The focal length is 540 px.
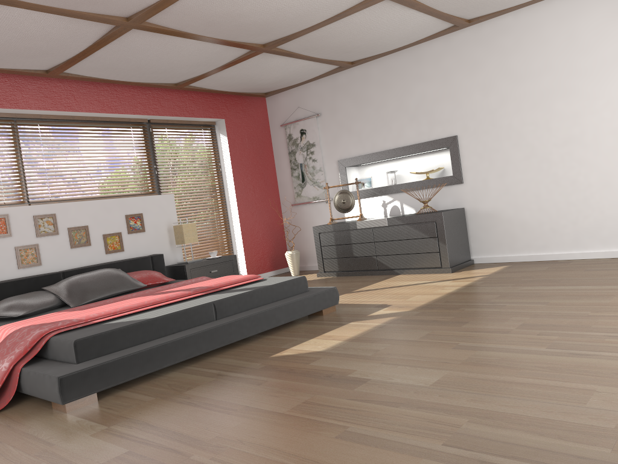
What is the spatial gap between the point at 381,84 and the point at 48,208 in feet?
12.4

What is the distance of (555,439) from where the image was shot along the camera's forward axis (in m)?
1.66

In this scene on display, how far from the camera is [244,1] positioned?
12.4 ft

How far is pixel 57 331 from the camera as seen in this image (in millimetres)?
3018

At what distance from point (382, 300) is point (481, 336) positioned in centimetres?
147

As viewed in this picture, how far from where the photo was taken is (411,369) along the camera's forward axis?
2.52 meters

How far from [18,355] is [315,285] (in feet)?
10.8

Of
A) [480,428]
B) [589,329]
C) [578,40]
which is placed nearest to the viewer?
[480,428]

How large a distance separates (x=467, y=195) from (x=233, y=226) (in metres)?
2.97

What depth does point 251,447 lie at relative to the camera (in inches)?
74.9

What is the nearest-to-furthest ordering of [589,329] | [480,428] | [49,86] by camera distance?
[480,428] → [589,329] → [49,86]

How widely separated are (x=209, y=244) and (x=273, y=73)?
224 centimetres

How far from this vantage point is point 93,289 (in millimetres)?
4380

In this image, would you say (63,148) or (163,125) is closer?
(63,148)

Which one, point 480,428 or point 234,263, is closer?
point 480,428

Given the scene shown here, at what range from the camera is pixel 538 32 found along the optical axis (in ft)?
16.4

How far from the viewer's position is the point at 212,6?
3.82 meters

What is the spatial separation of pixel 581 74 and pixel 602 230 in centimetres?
142

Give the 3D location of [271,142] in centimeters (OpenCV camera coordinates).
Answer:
(-52, -124, 740)

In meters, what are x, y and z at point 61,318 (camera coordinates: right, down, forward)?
(-1.52, 0.53, 3.28)

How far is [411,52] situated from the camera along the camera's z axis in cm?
587

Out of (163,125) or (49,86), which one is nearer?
(49,86)

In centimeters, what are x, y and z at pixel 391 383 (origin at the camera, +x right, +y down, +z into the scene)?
(36, 67, 237)
